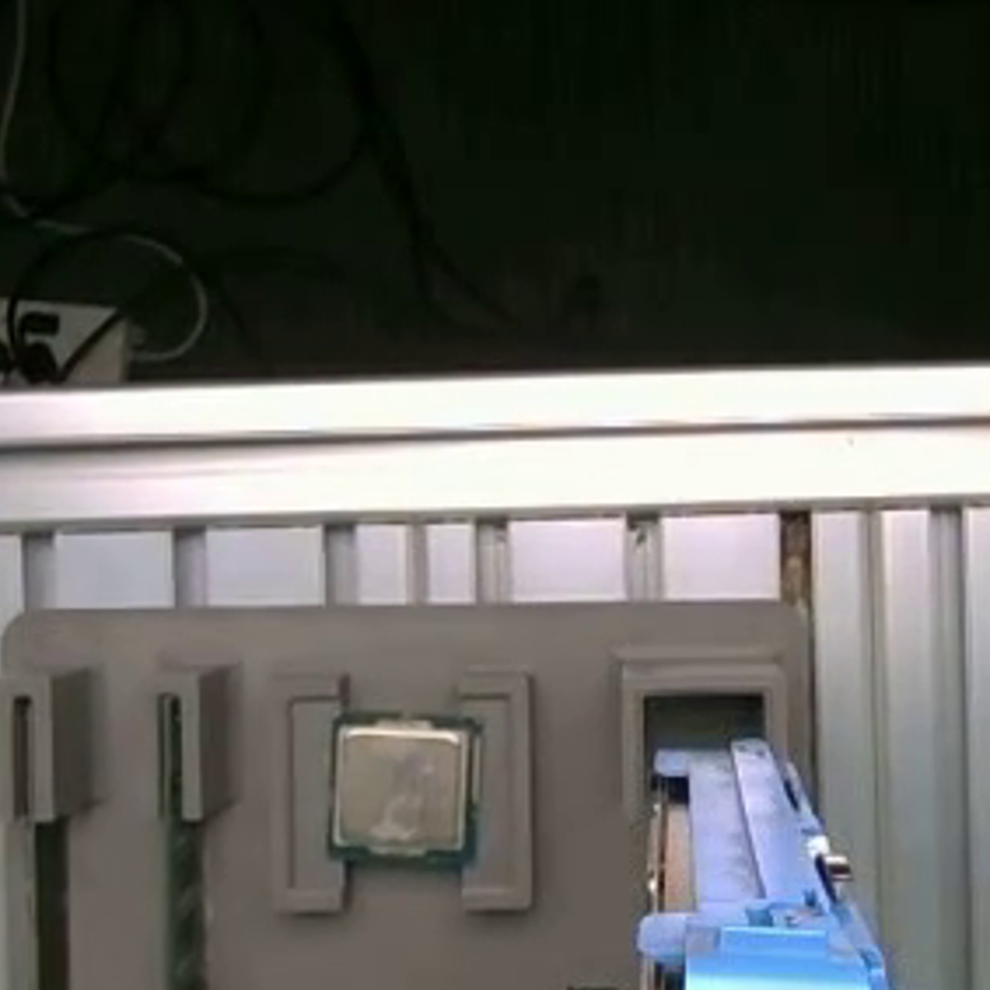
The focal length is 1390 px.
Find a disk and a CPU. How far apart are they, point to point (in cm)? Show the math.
Disk: pixel (739, 830), depth ≈ 19.2 cm
CPU: pixel (400, 785), depth ≈ 34.1 cm
Gap across the image ≈ 8.1 cm
Depth gap = 34.1 - 19.2 = 14.9 cm
Total distance = sqrt(gap across the image^2 + depth gap^2) = sqrt(8.1^2 + 14.9^2) = 17.0 cm
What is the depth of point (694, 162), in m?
1.20
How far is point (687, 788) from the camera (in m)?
0.22
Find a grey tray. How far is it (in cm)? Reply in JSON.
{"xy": [585, 673], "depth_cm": 35.3}
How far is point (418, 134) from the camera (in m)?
1.19
